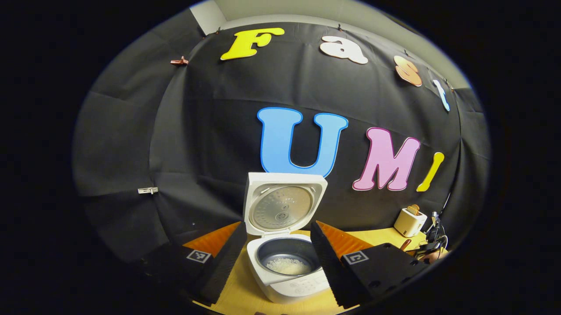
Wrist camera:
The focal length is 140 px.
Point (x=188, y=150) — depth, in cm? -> 55.6
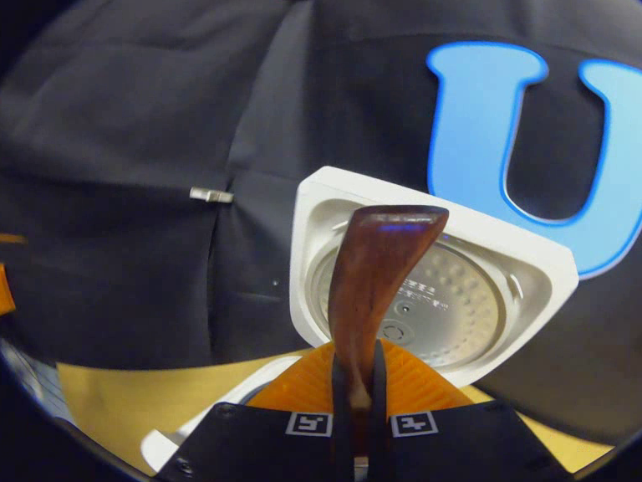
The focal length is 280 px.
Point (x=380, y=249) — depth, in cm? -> 8.1
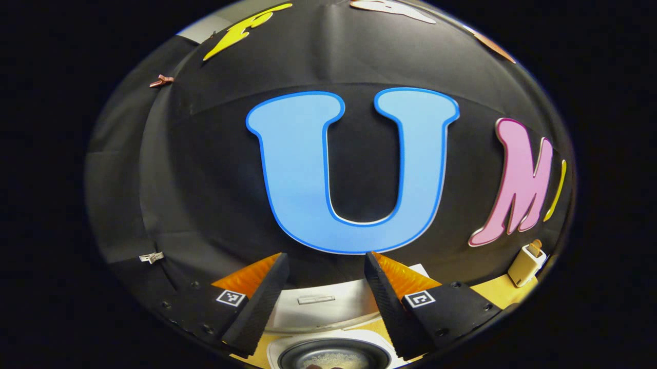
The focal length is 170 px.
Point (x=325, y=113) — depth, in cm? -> 21.9
